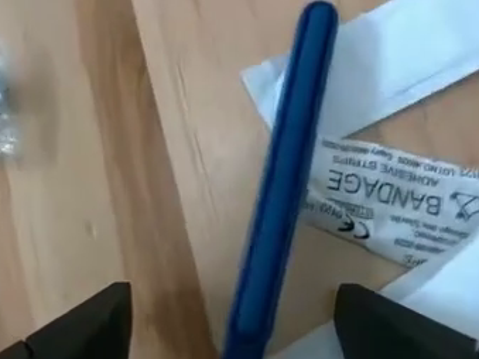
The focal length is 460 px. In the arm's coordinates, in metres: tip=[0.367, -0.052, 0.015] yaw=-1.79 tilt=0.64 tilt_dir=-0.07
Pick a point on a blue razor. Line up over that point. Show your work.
Blue razor: at (266, 257)
Spot straight below the gripper: (238, 312)
Offset right in the picture ~ 0.007 m
Offset up in the picture ~ 0.011 m
Picture right, in the arm's axes = (cos(yaw), sin(yaw)) = (cos(-1.79), sin(-1.79)) = (-0.217, -0.976)
Picture up, in the arm's axes = (-sin(yaw), cos(yaw)) = (0.976, -0.217)
Move = offset right * picture right + offset up * picture up = 0.007 * (-0.217, -0.976) + 0.011 * (0.976, -0.217) = (0.009, -0.009) m
Target = tip + move = (0.367, -0.052) + (0.009, -0.009) = (0.376, -0.061) m
Distance to move = sqrt(0.009**2 + (-0.009)**2) = 0.013 m
Lined up to begin with (within 0.02 m)? 0.013 < 0.02, so yes
